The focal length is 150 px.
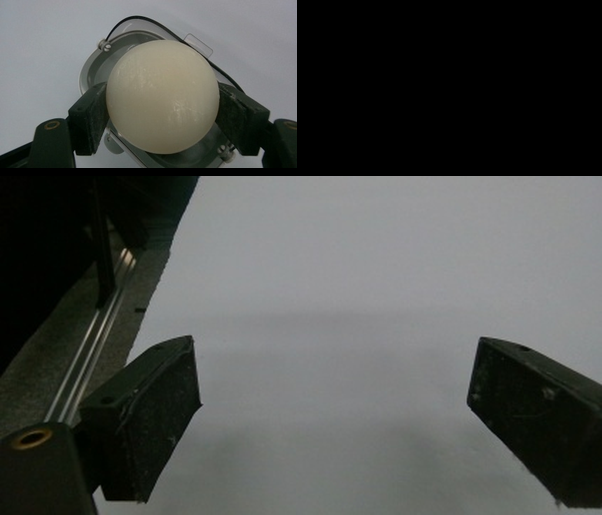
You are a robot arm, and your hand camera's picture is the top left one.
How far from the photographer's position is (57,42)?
0.19 m

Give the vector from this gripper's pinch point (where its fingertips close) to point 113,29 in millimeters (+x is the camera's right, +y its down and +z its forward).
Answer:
(-38, -52, 15)

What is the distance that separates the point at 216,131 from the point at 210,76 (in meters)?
0.04

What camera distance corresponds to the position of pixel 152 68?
3.05 inches

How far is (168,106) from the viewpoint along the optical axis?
0.242 feet

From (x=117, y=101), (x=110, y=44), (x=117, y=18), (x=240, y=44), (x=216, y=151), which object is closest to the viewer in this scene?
(x=117, y=101)

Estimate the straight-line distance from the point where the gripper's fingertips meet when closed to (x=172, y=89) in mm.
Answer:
38

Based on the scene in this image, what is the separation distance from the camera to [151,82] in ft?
0.25

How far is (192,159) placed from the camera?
0.11m

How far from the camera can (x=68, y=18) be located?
0.641 ft

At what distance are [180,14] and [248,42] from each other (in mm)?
77

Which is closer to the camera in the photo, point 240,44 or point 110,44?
point 110,44

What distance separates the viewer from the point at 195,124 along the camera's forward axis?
0.245 ft

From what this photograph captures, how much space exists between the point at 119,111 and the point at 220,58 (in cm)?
12.4

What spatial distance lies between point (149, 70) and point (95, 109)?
3.2 centimetres

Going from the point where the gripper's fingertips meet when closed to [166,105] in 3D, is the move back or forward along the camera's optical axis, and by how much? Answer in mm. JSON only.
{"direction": "back", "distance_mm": 38}

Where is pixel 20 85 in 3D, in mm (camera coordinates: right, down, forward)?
(-163, 2, 192)

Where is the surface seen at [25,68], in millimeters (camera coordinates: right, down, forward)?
(-159, -19, 195)

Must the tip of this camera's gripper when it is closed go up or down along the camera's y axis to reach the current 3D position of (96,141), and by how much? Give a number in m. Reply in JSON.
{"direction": "down", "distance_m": 0.021}

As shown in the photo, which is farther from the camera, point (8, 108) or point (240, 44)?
point (8, 108)

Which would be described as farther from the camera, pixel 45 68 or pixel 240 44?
pixel 45 68

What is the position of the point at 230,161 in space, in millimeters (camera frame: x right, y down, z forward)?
(55, 52, 102)

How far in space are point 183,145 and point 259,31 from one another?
0.15 m

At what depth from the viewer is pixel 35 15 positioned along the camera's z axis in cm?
20.5

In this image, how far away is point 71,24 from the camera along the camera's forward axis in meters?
0.19

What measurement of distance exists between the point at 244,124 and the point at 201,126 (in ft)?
0.06

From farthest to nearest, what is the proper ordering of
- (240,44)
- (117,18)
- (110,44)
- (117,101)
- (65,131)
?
1. (117,18)
2. (240,44)
3. (110,44)
4. (117,101)
5. (65,131)
